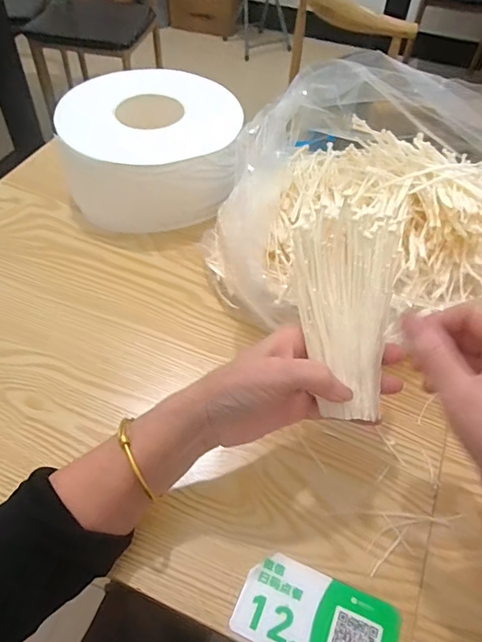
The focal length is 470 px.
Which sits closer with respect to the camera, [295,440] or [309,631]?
[309,631]

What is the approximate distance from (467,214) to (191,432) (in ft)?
1.017

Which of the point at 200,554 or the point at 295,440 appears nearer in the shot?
the point at 200,554

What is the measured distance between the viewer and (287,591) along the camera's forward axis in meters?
0.327

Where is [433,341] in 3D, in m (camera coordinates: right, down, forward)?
(0.113, 0.012, 0.276)

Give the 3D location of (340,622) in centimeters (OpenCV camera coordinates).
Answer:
(6.9, 20.9, 31.6)

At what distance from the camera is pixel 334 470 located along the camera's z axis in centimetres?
38.5

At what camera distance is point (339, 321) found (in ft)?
1.060

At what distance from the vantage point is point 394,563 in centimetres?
34.3

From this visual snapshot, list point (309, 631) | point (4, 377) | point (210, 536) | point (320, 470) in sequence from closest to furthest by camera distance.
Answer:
point (309, 631) → point (210, 536) → point (320, 470) → point (4, 377)

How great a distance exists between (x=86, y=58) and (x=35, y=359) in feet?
6.611

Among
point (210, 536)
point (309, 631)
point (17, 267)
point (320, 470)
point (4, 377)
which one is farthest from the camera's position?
point (17, 267)

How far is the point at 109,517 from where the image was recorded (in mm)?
302

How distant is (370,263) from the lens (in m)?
0.321

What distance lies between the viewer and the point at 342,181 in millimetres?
478

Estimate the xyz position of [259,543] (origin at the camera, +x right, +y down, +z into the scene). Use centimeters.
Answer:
(1.4, 16.9, 34.6)

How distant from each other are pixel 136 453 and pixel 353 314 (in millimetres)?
174

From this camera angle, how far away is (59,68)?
1.923 m

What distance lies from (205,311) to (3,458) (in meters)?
0.233

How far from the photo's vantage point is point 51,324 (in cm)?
47.3

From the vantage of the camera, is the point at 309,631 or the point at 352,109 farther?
the point at 352,109

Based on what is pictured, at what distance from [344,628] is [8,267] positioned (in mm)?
473

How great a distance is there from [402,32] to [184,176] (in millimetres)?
992
